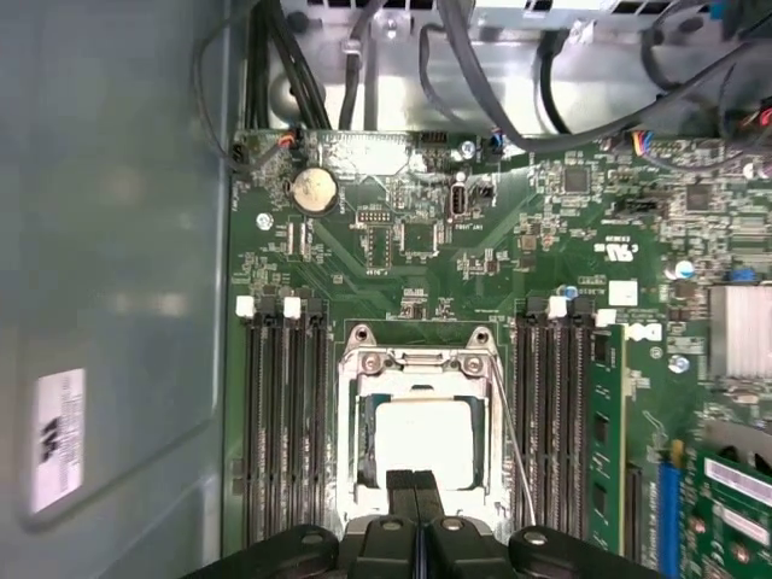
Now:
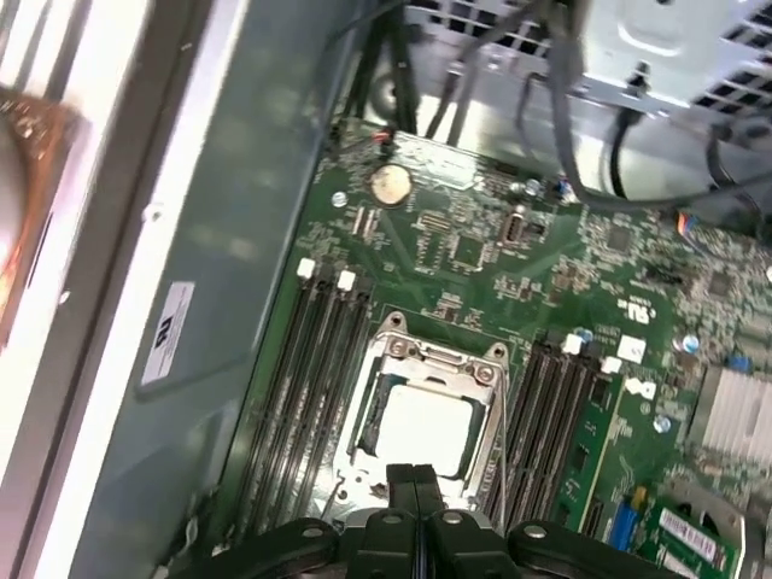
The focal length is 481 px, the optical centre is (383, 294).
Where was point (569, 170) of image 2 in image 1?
[499, 120]
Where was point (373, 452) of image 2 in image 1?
[375, 485]
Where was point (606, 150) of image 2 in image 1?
[537, 89]
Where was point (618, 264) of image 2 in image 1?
[582, 206]
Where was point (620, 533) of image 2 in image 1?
[668, 496]
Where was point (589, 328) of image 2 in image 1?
[572, 284]
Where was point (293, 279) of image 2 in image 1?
[237, 321]
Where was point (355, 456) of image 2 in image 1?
[357, 494]
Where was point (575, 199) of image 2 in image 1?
[517, 150]
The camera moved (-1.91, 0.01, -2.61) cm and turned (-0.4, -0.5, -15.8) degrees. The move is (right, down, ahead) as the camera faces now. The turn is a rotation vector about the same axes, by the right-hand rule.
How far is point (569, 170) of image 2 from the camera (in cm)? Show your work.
Match in image 1: (499, 120)
Lens distortion: small
Corrected for the turn = (499, 120) rotated by (0.4, 0.5, 15.8) degrees = (547, 155)
Disparity in x = 547 - 569 = -22 px
Pixels from centre = 547 - 383 = 164 px
Depth = (focal length · move right - pixels from centre · move ahead) / disparity = (481 · (-1.91) - 164 · (-2.61)) / (-22) = (-918.71 - (-428.04)) / (-22) = -490.67 / (-22) = 22.3 cm
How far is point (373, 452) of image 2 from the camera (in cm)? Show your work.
Match in image 1: (375, 485)
Lens distortion: small
Corrected for the turn = (375, 485) rotated by (0.4, 0.5, 15.8) degrees = (328, 472)
Disparity in x = 328 - 373 = -45 px
Pixels from centre = 328 - 383 = -55 px
Depth = (focal length · move right - pixels from centre · move ahead) / disparity = (481 · (-1.91) - (-55) · (-2.61)) / (-45) = (-918.71 - 143.55) / (-45) = -1062.26 / (-45) = 23.6 cm
